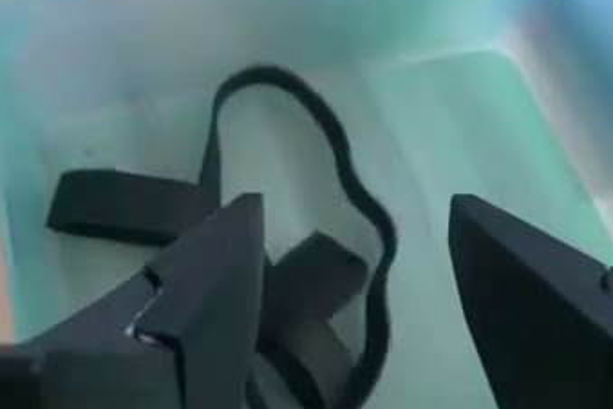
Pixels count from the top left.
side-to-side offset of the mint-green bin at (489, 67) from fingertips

7.9 cm to the right

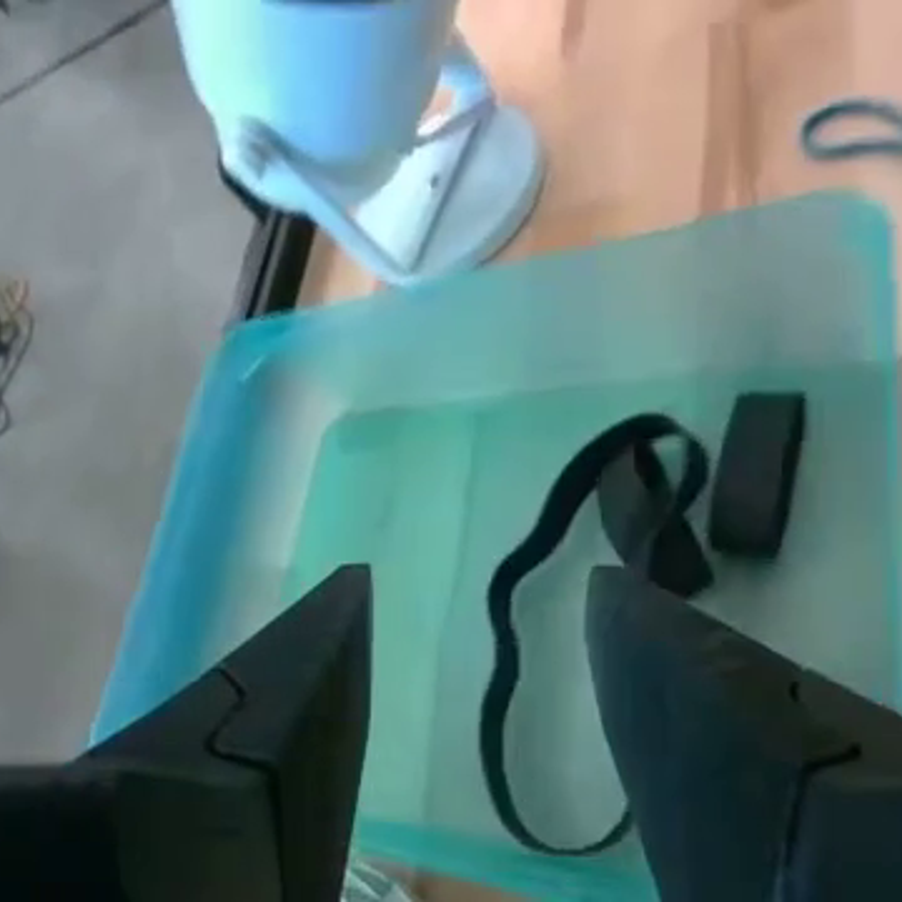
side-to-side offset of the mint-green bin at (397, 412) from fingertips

1.6 cm to the left

